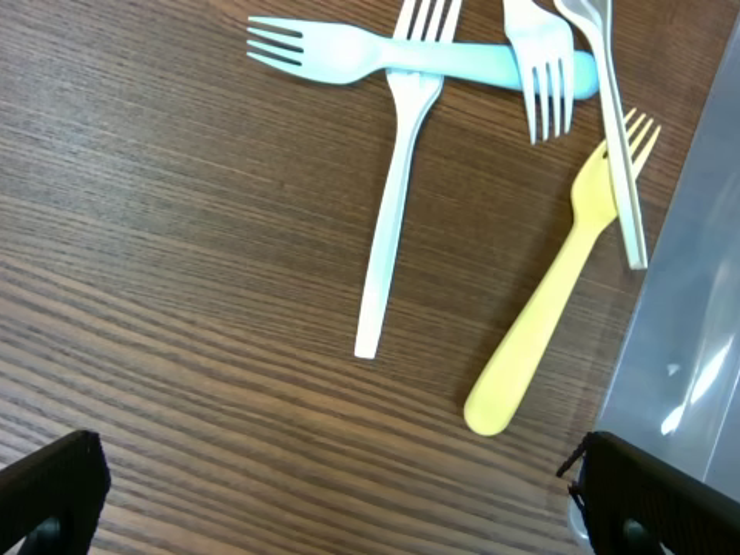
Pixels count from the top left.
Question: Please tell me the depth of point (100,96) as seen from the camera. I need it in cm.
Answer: Estimated at 19.9 centimetres.

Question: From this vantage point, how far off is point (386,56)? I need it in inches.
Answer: Point (386,56) sits about 8.4 inches away.

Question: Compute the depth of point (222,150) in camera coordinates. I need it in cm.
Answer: Somewhere near 20.8 centimetres.

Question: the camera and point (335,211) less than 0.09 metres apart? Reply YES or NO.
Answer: NO

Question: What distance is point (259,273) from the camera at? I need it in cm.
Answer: 21.1 centimetres from the camera.

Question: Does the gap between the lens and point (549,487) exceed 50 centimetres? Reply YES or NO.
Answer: NO

